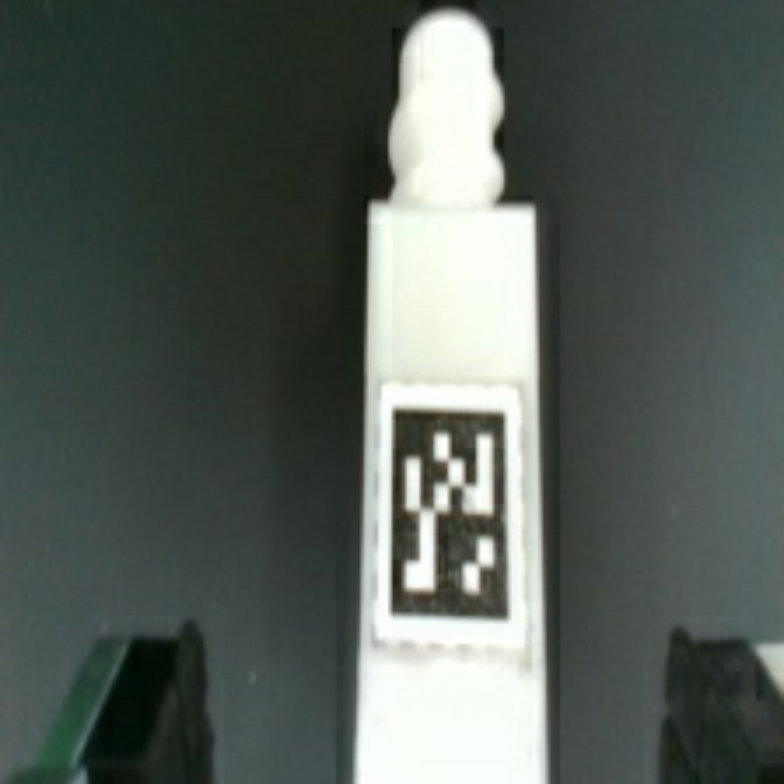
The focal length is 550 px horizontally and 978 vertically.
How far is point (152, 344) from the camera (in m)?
0.131
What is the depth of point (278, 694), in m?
0.118
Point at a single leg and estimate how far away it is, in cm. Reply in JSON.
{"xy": [456, 386], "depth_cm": 9.7}
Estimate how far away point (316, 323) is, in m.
0.132
